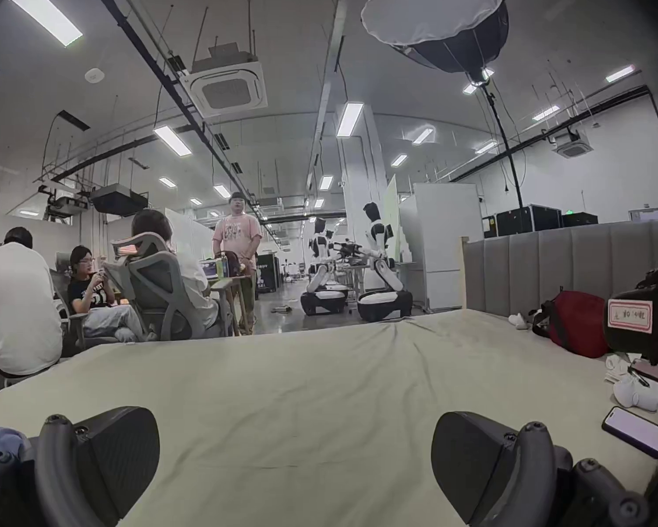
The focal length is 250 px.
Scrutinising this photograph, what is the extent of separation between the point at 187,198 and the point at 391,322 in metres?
7.85

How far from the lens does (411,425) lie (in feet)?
1.15

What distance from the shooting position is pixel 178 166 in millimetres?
6001

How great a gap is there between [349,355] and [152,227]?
3.507 feet

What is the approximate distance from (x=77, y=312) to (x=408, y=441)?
202.7 centimetres

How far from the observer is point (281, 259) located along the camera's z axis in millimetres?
7277

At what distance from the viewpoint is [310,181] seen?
7.46 metres

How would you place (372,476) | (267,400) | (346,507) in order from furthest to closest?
1. (267,400)
2. (372,476)
3. (346,507)

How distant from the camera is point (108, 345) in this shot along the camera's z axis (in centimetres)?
87.4

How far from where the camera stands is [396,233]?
3681 millimetres

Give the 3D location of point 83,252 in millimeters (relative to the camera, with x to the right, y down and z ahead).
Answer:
(-1939, -167, 1343)

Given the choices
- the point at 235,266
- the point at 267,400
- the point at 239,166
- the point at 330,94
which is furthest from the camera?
the point at 239,166

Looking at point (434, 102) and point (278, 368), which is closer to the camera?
point (278, 368)

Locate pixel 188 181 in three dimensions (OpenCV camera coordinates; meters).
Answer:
(-4.221, -2.654, 6.678)

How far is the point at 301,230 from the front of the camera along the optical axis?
295.37 inches

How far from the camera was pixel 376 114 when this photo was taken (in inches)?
249.02

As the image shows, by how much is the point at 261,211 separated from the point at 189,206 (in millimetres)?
2343

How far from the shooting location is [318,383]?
1.800 ft

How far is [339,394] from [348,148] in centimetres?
658.7

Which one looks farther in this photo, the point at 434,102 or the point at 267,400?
the point at 434,102

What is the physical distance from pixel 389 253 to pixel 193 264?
115.09 inches

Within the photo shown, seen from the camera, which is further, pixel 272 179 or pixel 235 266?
pixel 272 179

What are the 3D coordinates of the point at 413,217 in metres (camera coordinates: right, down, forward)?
(1.243, -0.684, 3.554)
